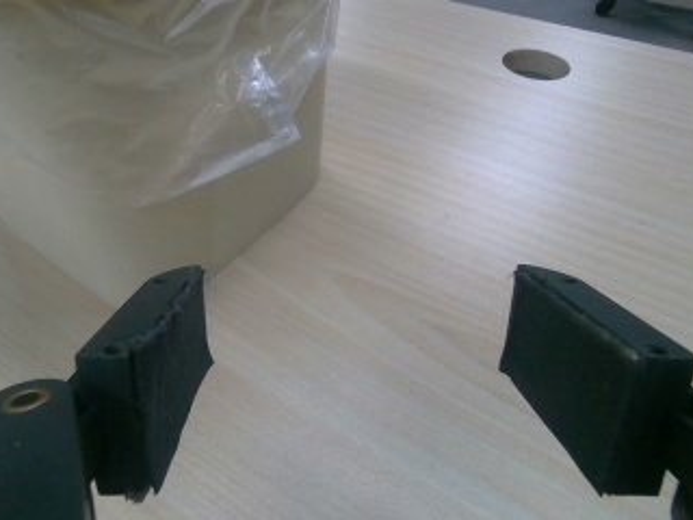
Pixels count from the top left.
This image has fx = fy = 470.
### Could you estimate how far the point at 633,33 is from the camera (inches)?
Depth: 75.3 inches.

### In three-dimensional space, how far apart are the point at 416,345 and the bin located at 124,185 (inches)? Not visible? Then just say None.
I get 5.1 inches.

